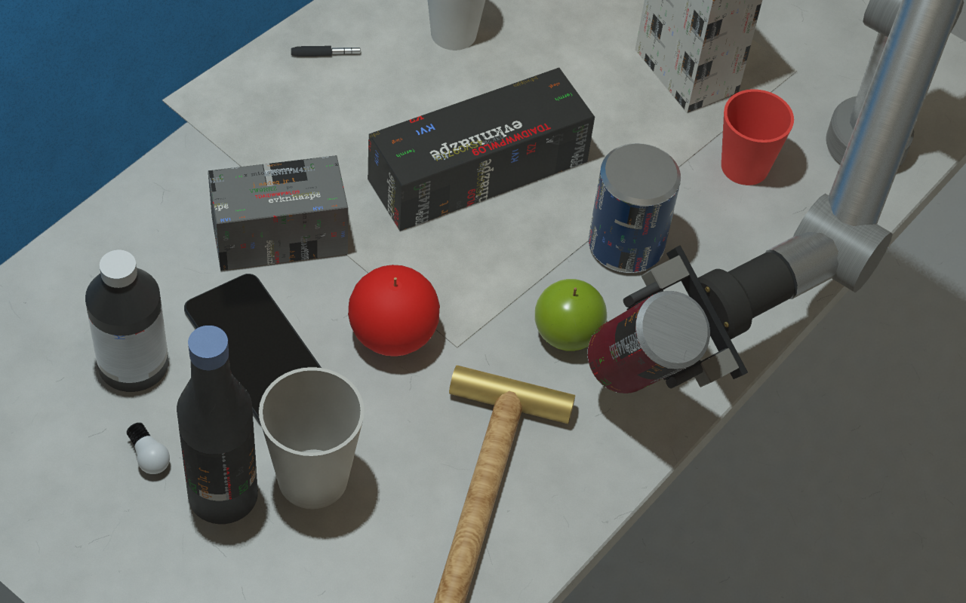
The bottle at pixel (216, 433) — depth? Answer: About 147 centimeters
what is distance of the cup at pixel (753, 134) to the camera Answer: About 185 centimeters
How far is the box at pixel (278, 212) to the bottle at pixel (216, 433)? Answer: About 29 centimeters
